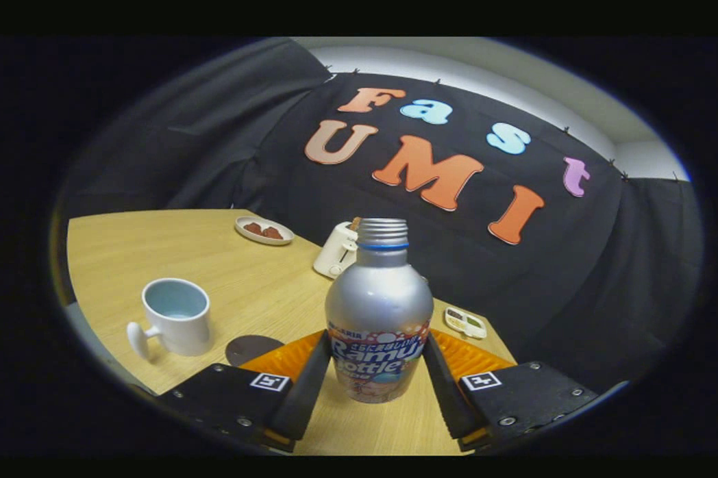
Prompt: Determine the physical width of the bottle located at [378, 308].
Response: 6.0cm

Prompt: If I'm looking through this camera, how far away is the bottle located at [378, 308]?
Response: 10.6cm

